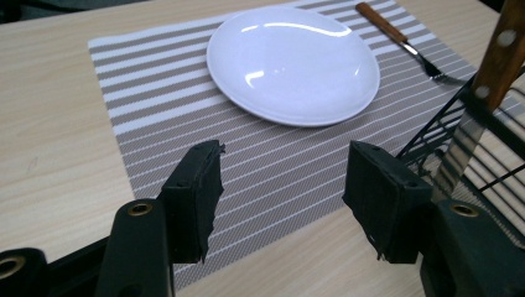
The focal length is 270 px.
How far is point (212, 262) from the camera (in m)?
0.203
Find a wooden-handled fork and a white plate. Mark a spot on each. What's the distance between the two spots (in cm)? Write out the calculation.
Wooden-handled fork: pixel (401, 41), depth ≈ 36.7 cm
White plate: pixel (294, 63), depth ≈ 32.5 cm
Offset in the image plane ≈ 15.9 cm
Depth offset = 36.7 - 32.5 = 4.2 cm
Distance = sqrt(offset in the image plane^2 + depth offset^2) = sqrt(15.9^2 + 4.2^2) = 16.4 cm
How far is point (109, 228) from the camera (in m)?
0.209
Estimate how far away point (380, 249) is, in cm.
7.8
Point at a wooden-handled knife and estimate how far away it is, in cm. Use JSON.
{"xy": [489, 81], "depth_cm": 12.6}
